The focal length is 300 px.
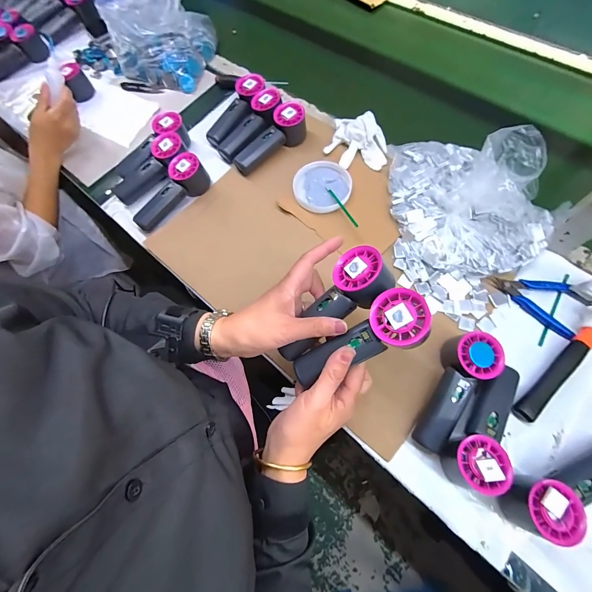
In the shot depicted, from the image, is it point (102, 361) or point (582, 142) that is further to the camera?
point (582, 142)

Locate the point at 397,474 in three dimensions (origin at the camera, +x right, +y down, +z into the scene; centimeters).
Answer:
(12.8, 22.4, 37.5)

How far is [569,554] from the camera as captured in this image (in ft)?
1.116

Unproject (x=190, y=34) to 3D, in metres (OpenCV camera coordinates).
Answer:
(-0.242, -0.600, 0.686)

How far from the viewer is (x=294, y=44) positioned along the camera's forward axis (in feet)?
2.470

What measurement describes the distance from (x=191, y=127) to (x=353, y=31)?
523 millimetres

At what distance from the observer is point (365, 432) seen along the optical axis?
1.282ft

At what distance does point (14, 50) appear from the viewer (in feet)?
2.412

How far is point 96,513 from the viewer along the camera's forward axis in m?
0.156

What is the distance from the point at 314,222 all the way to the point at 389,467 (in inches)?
15.07

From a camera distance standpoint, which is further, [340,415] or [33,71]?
[33,71]

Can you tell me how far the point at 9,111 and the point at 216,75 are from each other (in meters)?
0.518

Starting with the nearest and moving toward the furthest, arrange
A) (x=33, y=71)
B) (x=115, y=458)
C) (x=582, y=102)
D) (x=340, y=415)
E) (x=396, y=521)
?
1. (x=115, y=458)
2. (x=340, y=415)
3. (x=582, y=102)
4. (x=33, y=71)
5. (x=396, y=521)

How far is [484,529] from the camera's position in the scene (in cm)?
35.2

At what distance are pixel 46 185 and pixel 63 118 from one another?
0.167m

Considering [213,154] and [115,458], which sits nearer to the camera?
[115,458]

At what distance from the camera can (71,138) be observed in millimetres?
607

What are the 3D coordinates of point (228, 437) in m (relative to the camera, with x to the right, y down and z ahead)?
(-0.062, 0.130, 0.275)

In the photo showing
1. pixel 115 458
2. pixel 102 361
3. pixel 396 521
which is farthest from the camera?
pixel 396 521

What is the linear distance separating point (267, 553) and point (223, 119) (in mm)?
677

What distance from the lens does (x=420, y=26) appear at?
0.734 m

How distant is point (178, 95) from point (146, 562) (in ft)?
2.651

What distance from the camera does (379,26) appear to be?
2.496 ft
